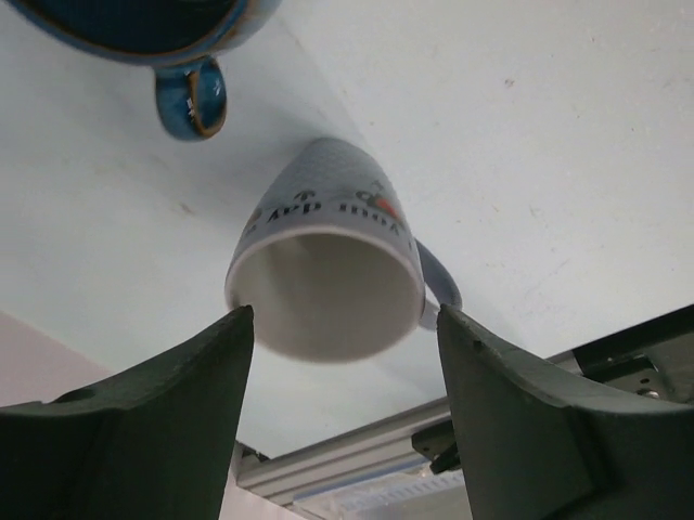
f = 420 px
Measured from the camera, the spot at pixel (x=93, y=216) is 23.2 cm away.
Measured from the camera, the spot at pixel (x=17, y=101) is 19.1 cm away.
The spot at pixel (x=191, y=113) lies at roughly 13.5 cm from the camera.
